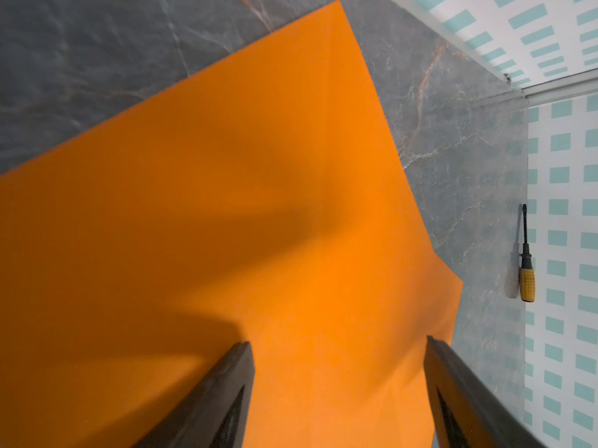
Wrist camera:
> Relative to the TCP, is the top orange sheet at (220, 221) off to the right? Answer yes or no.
No.
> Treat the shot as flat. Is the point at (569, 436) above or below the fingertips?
The point at (569, 436) appears below the fingertips in the shot.
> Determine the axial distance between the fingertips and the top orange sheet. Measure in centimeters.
1.7 centimetres more.
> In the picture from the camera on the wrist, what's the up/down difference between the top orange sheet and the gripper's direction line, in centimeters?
Looks like 4.6 centimetres up.
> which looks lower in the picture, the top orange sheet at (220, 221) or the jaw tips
In the picture, the jaw tips appear lower than the top orange sheet at (220, 221).
